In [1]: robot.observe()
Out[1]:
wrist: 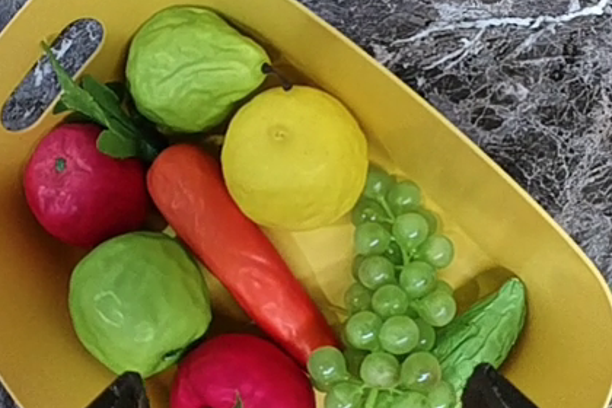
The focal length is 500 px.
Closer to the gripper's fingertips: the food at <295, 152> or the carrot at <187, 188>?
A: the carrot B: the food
B

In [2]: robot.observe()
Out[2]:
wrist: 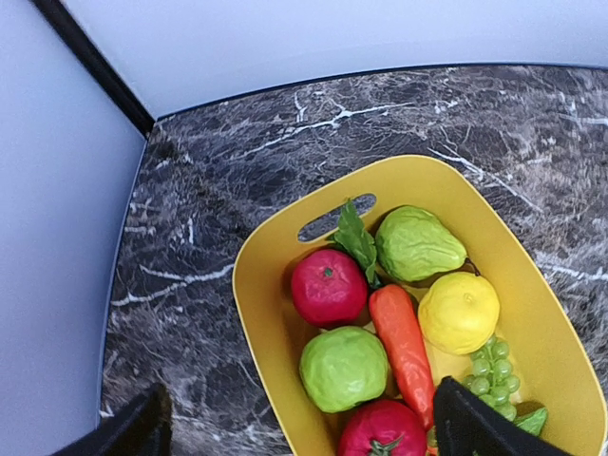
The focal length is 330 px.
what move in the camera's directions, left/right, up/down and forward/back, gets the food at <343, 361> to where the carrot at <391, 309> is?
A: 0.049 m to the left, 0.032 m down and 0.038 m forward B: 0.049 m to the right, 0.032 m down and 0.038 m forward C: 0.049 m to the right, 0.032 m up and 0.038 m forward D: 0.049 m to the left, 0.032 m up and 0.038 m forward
C

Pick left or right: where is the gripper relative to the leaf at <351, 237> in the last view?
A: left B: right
A

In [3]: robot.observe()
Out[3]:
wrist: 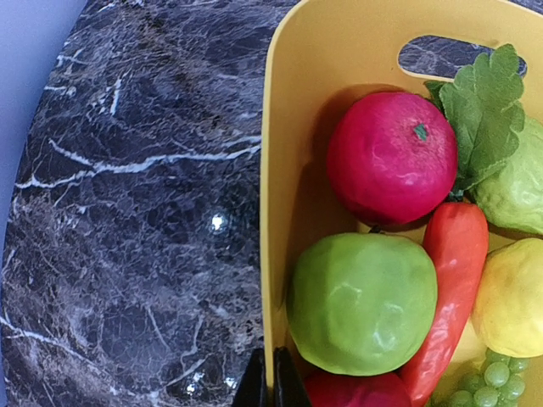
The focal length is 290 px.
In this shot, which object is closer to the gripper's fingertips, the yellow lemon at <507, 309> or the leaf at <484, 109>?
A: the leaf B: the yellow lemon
B

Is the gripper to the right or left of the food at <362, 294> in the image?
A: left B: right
A

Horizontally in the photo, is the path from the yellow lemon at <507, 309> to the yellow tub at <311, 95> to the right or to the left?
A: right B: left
B

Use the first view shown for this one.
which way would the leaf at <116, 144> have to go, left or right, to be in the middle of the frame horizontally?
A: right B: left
A

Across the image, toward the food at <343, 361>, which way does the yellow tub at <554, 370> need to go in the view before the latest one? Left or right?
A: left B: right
A

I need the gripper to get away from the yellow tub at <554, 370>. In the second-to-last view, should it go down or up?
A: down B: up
B

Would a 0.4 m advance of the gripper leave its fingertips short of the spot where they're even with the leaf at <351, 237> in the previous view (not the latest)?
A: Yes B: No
B

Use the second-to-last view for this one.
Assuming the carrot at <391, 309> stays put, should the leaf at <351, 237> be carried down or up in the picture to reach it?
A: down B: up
A

